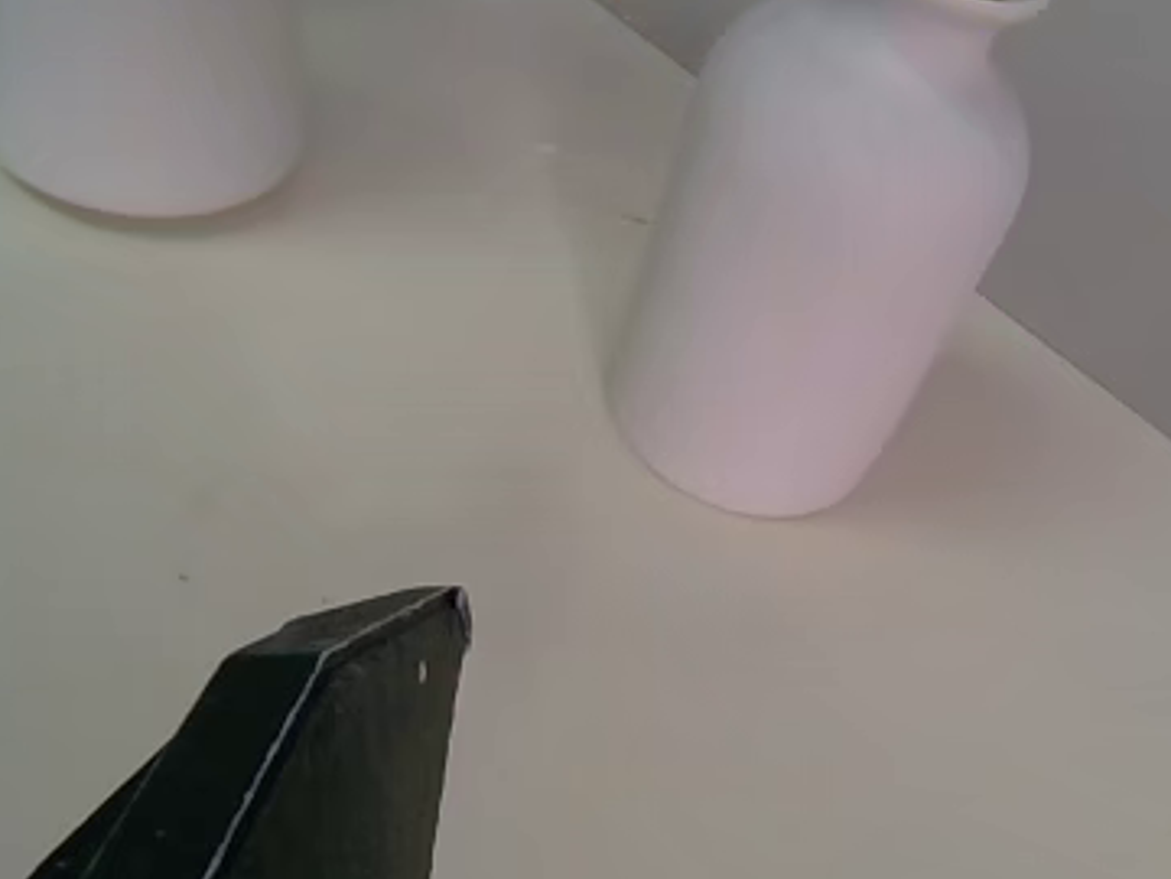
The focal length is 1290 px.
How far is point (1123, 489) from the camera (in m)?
0.392
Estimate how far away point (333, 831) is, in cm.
7.4
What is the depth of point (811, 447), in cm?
31.6
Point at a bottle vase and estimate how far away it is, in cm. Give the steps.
Pixel: (811, 242)
Endpoints: (684, 136), (982, 266)
Apparent span = sqrt((982 - 684)^2 + (266 - 136)^2) = 325 px
True span: about 7.2 cm
Distance = focal length * true span / apparent span = 1290 * 7.2 / 325 = 28.6 cm
